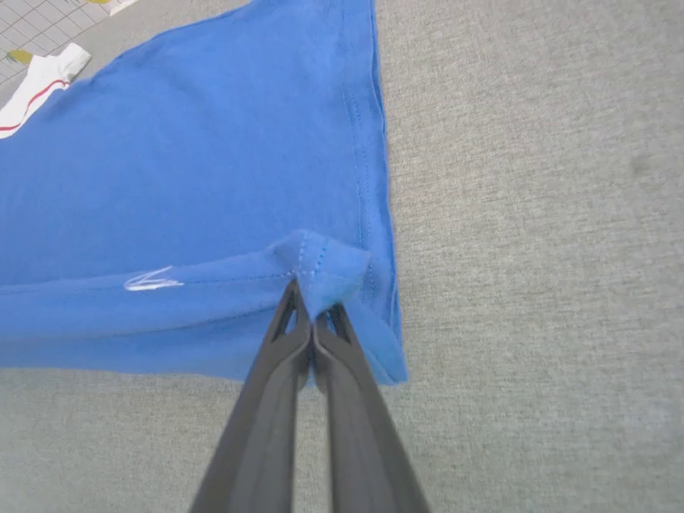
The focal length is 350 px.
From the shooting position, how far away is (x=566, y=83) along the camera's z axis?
167mm

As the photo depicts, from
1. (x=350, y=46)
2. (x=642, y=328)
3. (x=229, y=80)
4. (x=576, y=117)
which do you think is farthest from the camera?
(x=229, y=80)

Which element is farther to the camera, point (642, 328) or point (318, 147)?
point (318, 147)

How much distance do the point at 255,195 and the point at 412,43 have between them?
0.12m

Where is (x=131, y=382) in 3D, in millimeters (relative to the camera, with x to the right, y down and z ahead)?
(-130, 79, 203)

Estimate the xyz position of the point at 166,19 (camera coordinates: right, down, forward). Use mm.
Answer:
(-155, -211, 288)

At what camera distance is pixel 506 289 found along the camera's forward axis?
0.511ft

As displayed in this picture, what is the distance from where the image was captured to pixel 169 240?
20.8cm

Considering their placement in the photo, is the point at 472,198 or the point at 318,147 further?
the point at 318,147

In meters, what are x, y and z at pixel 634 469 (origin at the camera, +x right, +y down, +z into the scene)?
(0.105, 0.077, 0.135)

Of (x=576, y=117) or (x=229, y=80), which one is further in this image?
(x=229, y=80)

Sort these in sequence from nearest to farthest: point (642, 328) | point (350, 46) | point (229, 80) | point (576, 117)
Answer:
point (642, 328) < point (576, 117) < point (350, 46) < point (229, 80)

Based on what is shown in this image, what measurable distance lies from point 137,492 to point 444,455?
17.4 centimetres

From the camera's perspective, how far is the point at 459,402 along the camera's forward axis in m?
0.15

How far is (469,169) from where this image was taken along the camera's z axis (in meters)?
0.17

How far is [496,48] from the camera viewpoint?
180 millimetres

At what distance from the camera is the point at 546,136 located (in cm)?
16.4

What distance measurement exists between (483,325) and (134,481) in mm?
210

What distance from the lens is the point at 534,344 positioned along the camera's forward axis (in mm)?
149

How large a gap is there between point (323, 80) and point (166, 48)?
0.525ft

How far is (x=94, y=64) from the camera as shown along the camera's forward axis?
12.05 inches

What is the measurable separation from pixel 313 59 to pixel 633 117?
160 mm
